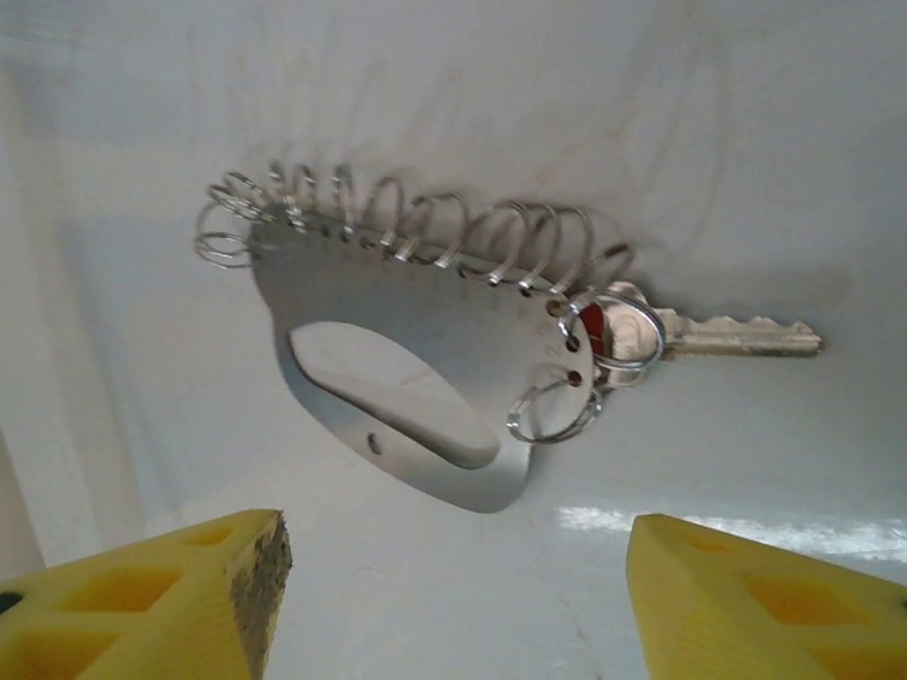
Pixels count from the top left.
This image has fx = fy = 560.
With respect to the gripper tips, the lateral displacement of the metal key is 2.2in right.
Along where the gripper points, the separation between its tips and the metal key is 1.5in.
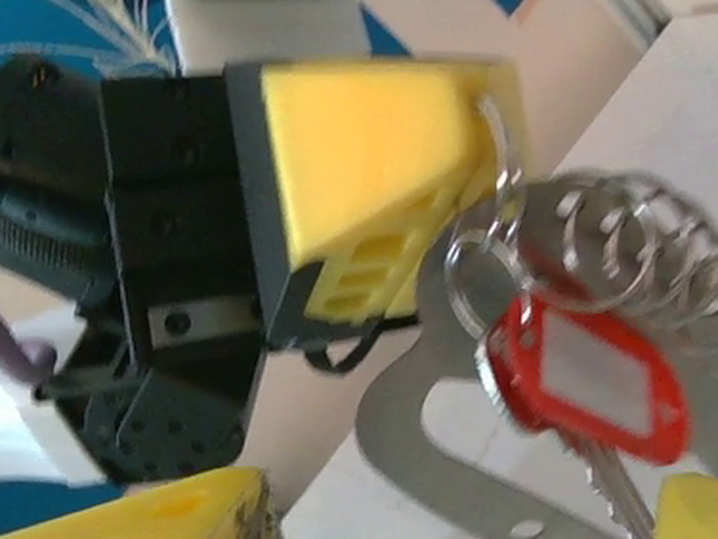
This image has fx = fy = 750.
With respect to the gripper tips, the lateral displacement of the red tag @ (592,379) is 0.8in right.
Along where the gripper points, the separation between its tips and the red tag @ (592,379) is 1.2in.
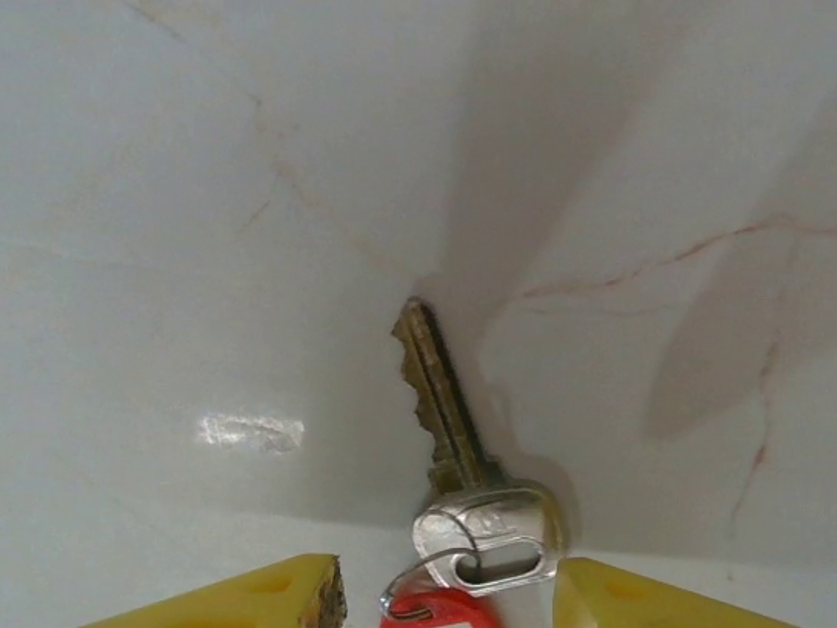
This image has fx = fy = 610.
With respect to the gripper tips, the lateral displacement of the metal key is 0.3in right.
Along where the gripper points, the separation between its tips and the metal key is 0.4in.
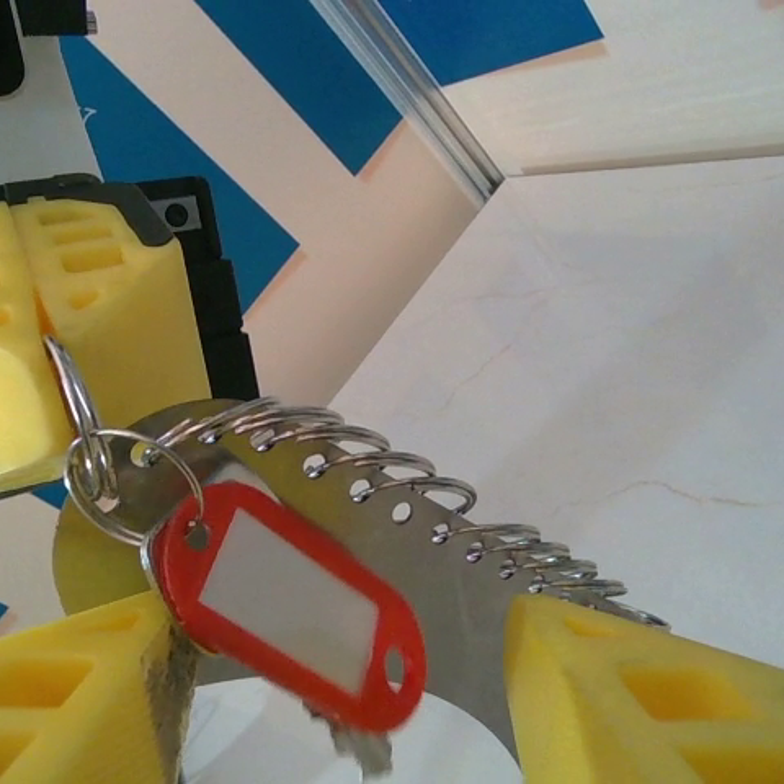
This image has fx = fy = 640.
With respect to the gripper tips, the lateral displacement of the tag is 0.5in left.
